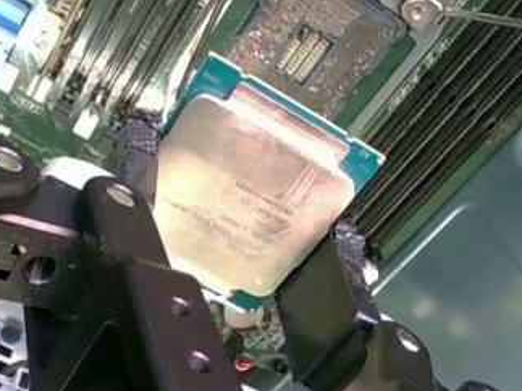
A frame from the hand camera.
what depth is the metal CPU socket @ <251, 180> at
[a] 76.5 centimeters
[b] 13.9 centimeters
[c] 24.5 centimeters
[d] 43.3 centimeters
b
